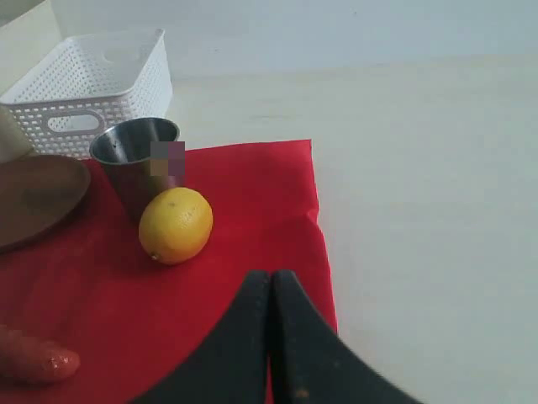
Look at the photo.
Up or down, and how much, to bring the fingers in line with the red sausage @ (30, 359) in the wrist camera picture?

12 cm down

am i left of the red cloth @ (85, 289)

no

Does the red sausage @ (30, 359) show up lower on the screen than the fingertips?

yes

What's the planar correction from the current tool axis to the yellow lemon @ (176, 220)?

7 cm left and 6 cm down

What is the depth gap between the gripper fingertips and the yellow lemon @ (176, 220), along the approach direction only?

about 19 cm

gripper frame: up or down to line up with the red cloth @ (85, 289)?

down

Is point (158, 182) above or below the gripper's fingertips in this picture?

above

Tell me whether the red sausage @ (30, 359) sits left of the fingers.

yes

